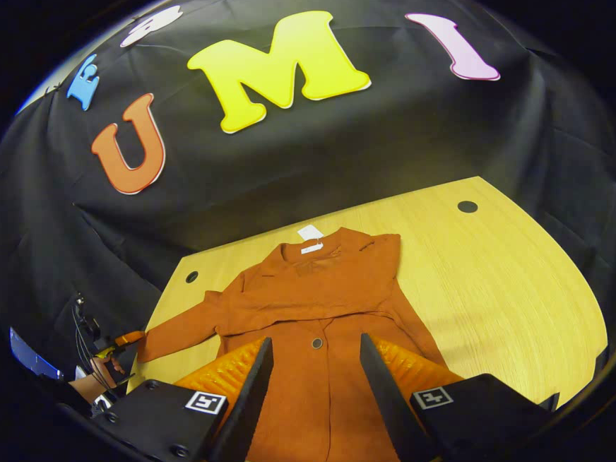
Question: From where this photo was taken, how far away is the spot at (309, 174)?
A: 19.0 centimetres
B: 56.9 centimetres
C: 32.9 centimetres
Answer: B

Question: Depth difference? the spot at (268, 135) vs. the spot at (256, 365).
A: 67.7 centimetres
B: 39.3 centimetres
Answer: B

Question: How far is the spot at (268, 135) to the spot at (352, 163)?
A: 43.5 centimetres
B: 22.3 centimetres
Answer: B

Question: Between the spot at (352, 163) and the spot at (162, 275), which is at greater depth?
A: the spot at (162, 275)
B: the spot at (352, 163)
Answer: A

